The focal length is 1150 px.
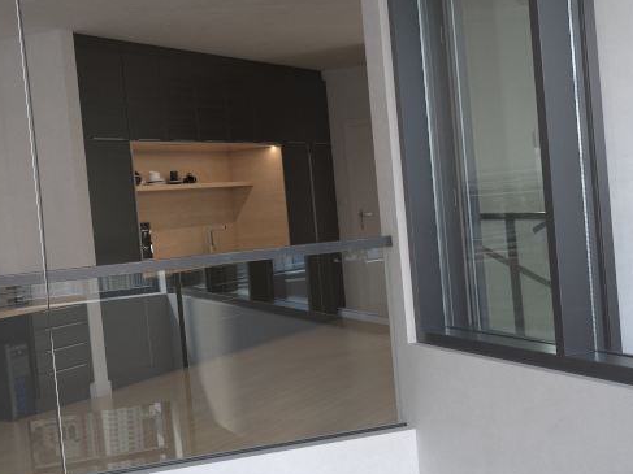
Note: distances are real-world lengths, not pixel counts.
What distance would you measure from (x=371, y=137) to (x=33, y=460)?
7.99 metres

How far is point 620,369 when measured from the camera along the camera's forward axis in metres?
3.78

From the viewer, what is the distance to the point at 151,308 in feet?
16.4

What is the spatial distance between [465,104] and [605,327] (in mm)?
1283

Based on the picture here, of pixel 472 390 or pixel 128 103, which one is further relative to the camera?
pixel 128 103

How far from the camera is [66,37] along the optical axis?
8.48 metres

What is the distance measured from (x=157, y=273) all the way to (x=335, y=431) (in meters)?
1.11

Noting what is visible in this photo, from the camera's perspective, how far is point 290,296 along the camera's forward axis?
5.21 m

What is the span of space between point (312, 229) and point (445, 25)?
7049 millimetres

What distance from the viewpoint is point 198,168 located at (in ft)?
36.6

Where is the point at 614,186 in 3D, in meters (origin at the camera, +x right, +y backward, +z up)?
(1.02, -3.94, 0.17)

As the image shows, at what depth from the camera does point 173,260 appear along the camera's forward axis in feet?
16.5

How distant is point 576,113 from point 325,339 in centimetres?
172

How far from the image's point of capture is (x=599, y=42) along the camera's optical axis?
3937 mm

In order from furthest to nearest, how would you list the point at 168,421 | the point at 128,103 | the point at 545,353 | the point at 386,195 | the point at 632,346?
1. the point at 128,103
2. the point at 386,195
3. the point at 168,421
4. the point at 545,353
5. the point at 632,346

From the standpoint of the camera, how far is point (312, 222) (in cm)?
1200

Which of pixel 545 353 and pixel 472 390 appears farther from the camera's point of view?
pixel 472 390

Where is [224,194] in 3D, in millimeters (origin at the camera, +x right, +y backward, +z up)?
(-922, -11572, 428)

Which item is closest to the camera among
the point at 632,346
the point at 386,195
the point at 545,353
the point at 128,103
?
the point at 632,346

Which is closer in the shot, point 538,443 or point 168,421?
point 538,443

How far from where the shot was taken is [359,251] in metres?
5.33

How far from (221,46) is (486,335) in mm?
5757

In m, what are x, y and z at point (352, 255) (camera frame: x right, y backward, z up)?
(0.17, -5.32, -0.08)
